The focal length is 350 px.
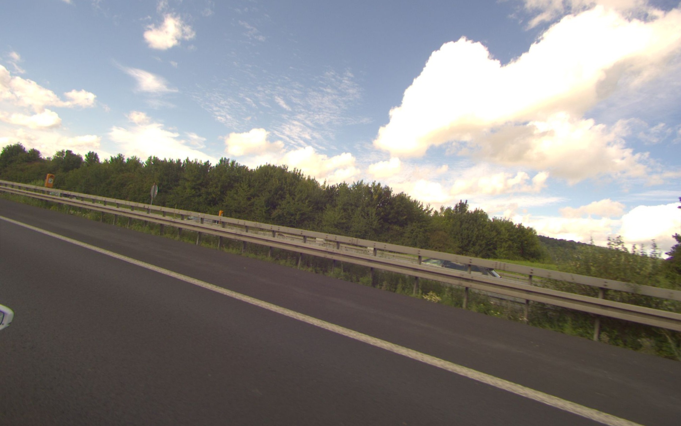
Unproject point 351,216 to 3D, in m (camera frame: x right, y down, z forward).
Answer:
(1.58, -1.02, 58.99)

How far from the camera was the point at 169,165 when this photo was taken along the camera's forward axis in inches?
2787

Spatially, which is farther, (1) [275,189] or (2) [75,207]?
(1) [275,189]

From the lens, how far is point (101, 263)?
7.27m

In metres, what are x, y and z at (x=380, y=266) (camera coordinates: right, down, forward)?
(1.05, 1.15, 9.59)

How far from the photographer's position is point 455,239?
59795mm

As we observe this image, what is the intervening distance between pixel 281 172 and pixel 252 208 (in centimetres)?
887

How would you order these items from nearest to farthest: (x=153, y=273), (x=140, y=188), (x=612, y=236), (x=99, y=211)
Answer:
(x=153, y=273), (x=612, y=236), (x=99, y=211), (x=140, y=188)

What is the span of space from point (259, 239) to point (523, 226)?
66.6 m

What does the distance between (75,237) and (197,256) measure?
12.6 ft

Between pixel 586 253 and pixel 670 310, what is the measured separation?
5.74 feet

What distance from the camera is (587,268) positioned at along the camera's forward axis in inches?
303

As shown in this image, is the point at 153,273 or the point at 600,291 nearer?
the point at 153,273

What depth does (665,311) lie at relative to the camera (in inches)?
285

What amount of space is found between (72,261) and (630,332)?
1145cm

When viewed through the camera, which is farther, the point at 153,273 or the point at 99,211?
the point at 99,211

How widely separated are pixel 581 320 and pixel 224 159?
7578 centimetres

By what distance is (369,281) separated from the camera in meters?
9.72

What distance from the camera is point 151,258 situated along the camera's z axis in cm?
863

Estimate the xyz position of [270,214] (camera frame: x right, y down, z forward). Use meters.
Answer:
(-12.74, -1.37, 61.96)

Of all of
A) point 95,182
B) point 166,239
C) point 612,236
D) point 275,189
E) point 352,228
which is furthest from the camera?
point 95,182

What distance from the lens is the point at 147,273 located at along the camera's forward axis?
700cm

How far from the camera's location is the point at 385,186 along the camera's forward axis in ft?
198
